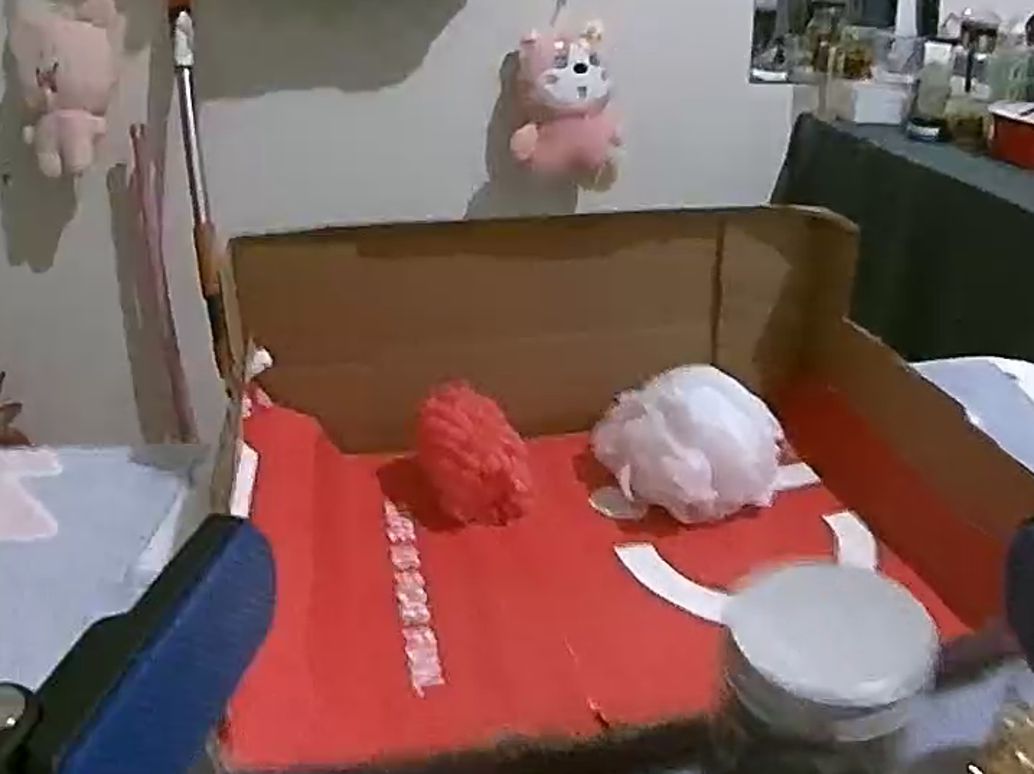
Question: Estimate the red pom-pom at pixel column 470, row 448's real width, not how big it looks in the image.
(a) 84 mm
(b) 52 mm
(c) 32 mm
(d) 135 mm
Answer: b

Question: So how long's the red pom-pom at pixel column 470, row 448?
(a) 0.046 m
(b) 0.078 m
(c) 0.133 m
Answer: b

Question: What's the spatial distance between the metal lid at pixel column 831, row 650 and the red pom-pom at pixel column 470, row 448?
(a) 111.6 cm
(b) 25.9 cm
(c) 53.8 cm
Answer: b

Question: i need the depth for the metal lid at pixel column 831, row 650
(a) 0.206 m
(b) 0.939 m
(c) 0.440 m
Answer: a

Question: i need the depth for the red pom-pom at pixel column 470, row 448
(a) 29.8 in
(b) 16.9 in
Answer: b

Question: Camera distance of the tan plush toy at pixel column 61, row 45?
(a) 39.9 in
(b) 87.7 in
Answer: a

